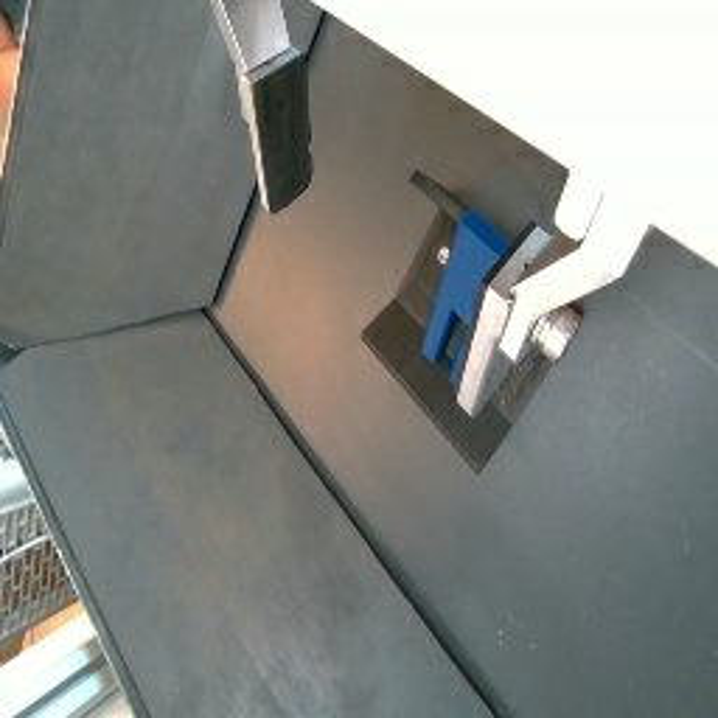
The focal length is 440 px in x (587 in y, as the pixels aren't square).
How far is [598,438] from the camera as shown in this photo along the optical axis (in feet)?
0.987

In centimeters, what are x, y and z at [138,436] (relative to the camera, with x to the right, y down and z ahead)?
(-21.0, 5.7, 43.2)

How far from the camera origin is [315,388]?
42.1cm

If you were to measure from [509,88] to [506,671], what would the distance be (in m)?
0.367

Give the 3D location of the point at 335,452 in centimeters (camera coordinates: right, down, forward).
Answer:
(-1.5, 6.7, 41.5)

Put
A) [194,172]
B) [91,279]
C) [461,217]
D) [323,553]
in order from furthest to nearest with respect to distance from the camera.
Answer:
[91,279] → [194,172] → [323,553] → [461,217]

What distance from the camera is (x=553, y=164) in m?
0.302

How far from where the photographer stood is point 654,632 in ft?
0.959

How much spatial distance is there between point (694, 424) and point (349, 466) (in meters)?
0.260

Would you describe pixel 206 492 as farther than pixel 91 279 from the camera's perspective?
No

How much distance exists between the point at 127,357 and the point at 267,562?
0.747ft

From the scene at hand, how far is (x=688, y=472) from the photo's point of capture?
276 millimetres

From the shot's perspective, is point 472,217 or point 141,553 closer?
point 472,217

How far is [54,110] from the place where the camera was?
388 mm

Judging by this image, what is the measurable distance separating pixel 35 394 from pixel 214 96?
296 millimetres

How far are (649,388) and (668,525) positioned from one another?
0.069 meters

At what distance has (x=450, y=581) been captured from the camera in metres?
0.366

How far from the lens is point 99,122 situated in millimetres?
395

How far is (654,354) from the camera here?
11.04 inches

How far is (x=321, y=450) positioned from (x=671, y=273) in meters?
0.295

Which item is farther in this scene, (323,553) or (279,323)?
(279,323)

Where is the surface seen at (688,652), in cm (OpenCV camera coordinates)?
(22.1, 14.4, 28.4)

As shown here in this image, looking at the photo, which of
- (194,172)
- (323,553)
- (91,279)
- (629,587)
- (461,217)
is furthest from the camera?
(91,279)
